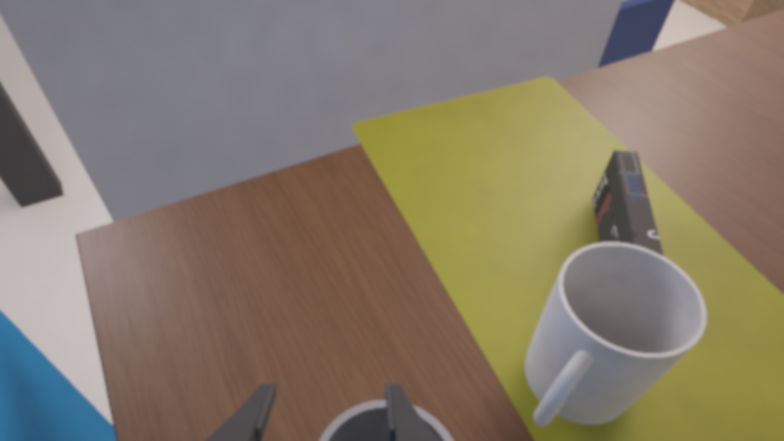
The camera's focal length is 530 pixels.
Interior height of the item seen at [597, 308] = 9 cm
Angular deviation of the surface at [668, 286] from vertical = 1°
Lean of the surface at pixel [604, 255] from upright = 0°
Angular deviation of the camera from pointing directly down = 43°
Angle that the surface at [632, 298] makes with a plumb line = 2°
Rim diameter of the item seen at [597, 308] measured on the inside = 8 cm
